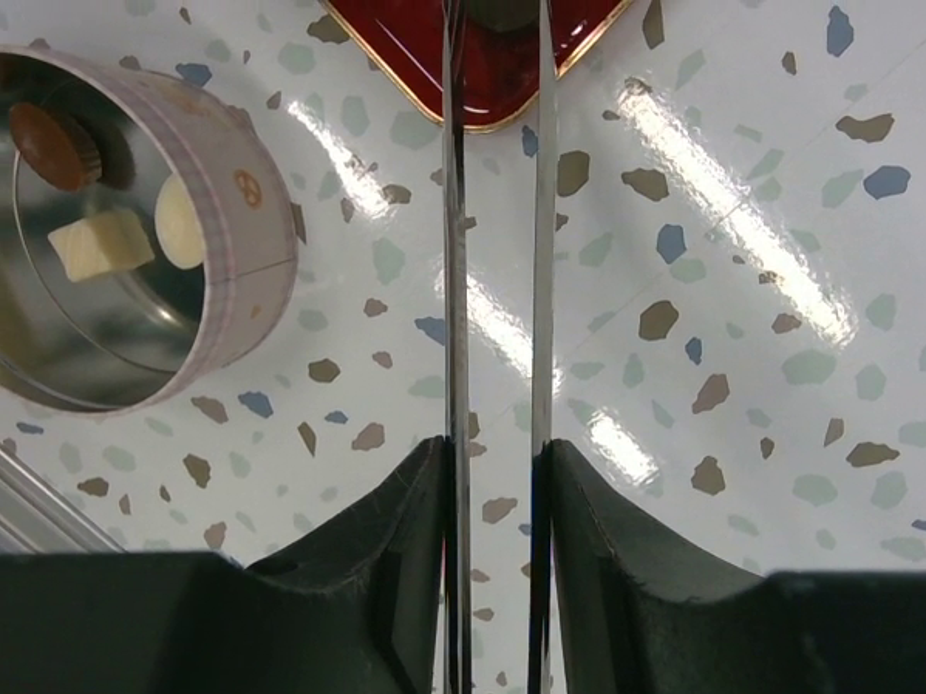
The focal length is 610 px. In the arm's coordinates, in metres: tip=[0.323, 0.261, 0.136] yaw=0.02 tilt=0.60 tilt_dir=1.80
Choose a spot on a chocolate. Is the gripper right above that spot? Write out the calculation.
Chocolate: pixel (53, 142)
Where the gripper would land: (541, 339)
Gap right in the image ~ -0.196 m
Gap up in the image ~ 0.082 m
Image right, in the arm's axes = (cos(yaw), sin(yaw)) = (cos(0.02), sin(0.02)) = (1.000, 0.020)
Image up, in the arm's axes = (-sin(yaw), cos(yaw)) = (-0.020, 1.000)
Move = gap right * image right + gap up * image up = -0.196 * (1.000, 0.020) + 0.082 * (-0.020, 1.000) = (-0.198, 0.078) m
Target = tip + move = (0.323, 0.261) + (-0.198, 0.078) = (0.125, 0.339) m
Distance to move = sqrt((-0.198)**2 + 0.078**2) = 0.213 m
Lined up (within 0.02 m)? 0.213 >= 0.02, so no
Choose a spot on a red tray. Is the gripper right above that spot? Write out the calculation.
Red tray: pixel (401, 31)
Where the gripper would land: (541, 339)
Gap right in the image ~ -0.056 m
Gap up in the image ~ 0.123 m
Image right, in the arm's axes = (cos(yaw), sin(yaw)) = (cos(0.02), sin(0.02)) = (1.000, 0.020)
Image up, in the arm's axes = (-sin(yaw), cos(yaw)) = (-0.020, 1.000)
Move = gap right * image right + gap up * image up = -0.056 * (1.000, 0.020) + 0.123 * (-0.020, 1.000) = (-0.058, 0.122) m
Target = tip + move = (0.323, 0.261) + (-0.058, 0.122) = (0.265, 0.383) m
Distance to move = sqrt((-0.058)**2 + 0.122**2) = 0.135 m
Lined up (within 0.02 m)? 0.135 >= 0.02, so no
